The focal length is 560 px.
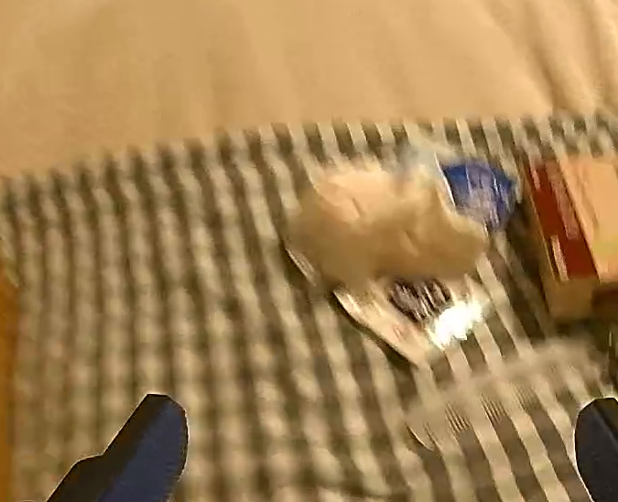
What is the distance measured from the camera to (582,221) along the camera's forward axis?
27.5cm

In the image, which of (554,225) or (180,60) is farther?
(180,60)

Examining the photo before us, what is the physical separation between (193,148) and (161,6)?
0.15 m

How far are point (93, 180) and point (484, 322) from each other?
0.24 m

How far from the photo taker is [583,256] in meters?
0.26

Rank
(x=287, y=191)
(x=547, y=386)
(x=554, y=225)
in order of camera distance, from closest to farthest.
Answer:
(x=547, y=386), (x=554, y=225), (x=287, y=191)

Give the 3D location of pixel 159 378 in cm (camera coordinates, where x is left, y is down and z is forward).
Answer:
(7.3, 6.1, 26.0)

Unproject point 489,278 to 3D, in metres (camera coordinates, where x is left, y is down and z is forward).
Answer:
(-0.098, 0.015, 0.296)

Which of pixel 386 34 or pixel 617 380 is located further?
pixel 386 34

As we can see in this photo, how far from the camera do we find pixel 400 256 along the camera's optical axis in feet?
0.93

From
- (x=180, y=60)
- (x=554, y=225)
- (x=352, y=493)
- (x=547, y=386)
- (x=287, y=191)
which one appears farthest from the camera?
(x=180, y=60)

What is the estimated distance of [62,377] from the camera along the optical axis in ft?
0.86

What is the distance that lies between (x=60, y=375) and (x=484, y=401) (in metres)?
0.21

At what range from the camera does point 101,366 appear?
265 millimetres

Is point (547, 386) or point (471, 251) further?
point (471, 251)

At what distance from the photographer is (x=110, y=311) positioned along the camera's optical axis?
0.949ft

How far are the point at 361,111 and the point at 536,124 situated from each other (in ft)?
0.40

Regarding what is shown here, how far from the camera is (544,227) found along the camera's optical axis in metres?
0.28

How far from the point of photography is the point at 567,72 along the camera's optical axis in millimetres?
398

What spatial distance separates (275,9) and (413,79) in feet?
0.40

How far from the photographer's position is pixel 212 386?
25.8 cm

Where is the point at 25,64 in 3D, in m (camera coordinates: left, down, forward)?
(0.228, -0.144, 0.388)

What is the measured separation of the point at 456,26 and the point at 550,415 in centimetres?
31.9
